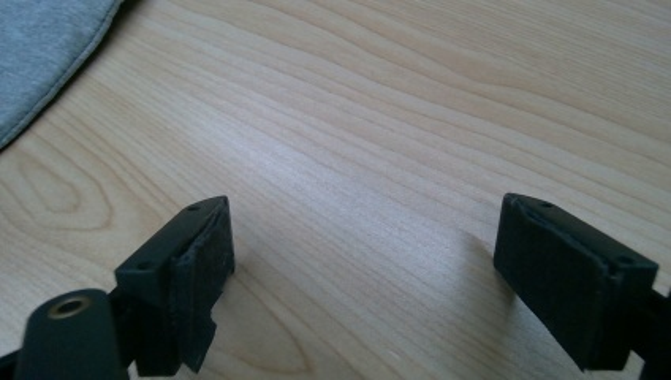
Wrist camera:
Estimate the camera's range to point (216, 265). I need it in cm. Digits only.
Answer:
7.8
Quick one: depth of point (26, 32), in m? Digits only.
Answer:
0.148
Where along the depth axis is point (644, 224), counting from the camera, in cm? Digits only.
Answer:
10.8
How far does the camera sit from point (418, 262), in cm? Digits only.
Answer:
10.3
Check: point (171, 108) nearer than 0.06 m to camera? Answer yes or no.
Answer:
No.
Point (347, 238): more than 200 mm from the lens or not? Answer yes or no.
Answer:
No.
